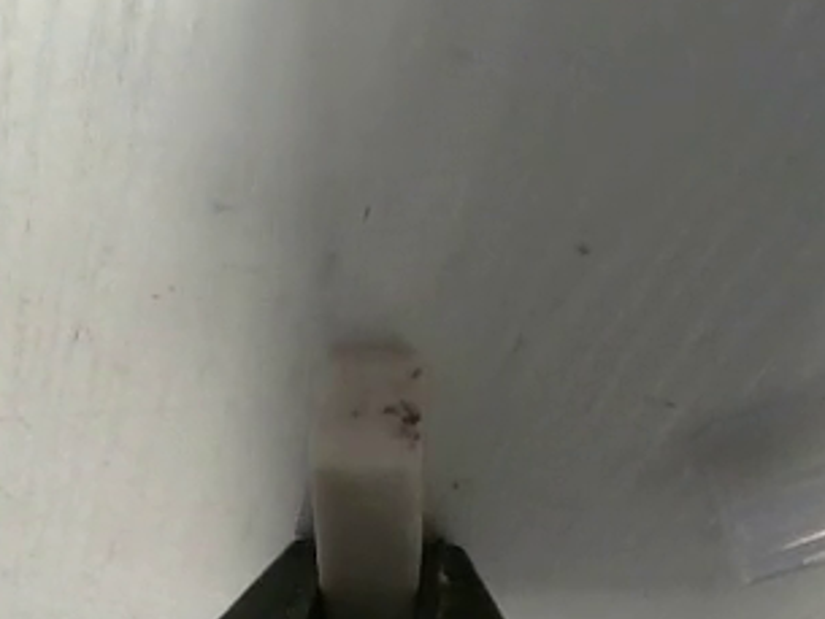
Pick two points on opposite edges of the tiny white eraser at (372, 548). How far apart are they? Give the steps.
Physical size ~ 1.2 cm
Endpoints: (318, 547), (421, 549)
Size in pixels = sqrt((421 - 318)**2 + (549 - 547)**2) = 103 px
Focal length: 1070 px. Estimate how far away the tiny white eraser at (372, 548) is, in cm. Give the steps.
Distance from the camera = focal length * physical size / size in pixels = 1070 * 1.2 / 103 = 12.5 cm
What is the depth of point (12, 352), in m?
0.125
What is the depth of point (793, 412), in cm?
13.0
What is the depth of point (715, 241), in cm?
11.4
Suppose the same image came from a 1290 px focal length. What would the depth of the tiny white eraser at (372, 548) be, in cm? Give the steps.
Distance from the camera = focal length * physical size / size in pixels = 1290 * 1.2 / 103 = 15.0 cm
